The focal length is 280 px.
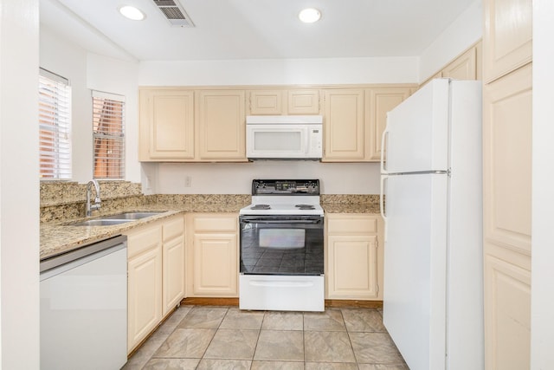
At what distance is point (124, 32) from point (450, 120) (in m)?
2.51

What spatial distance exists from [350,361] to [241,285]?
1.08 meters

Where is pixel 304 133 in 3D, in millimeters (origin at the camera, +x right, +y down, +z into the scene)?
(262, -491, 2680)

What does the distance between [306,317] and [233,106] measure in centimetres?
209

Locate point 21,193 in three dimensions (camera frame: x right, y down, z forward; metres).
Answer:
(-0.59, 0.02, 0.64)

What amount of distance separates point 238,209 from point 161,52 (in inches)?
66.0

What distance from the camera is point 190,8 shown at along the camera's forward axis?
198cm

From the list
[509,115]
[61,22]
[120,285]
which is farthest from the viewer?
[61,22]

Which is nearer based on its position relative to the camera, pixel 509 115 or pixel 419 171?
pixel 509 115

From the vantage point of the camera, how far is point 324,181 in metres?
3.05

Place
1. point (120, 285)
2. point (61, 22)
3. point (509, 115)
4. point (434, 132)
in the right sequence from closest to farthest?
point (509, 115) < point (434, 132) < point (120, 285) < point (61, 22)

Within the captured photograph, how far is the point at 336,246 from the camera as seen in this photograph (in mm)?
2543

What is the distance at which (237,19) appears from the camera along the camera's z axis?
2123 mm

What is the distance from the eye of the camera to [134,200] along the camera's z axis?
2.82 meters

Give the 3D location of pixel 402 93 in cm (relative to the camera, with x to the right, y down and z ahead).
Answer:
(122, -90, 272)

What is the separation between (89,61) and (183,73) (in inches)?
32.4

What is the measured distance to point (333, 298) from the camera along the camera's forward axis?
2555 millimetres

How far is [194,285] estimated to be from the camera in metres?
2.61

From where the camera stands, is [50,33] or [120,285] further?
[50,33]

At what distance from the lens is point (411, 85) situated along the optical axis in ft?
8.94

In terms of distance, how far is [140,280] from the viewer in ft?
6.15

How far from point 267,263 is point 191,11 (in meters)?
2.08
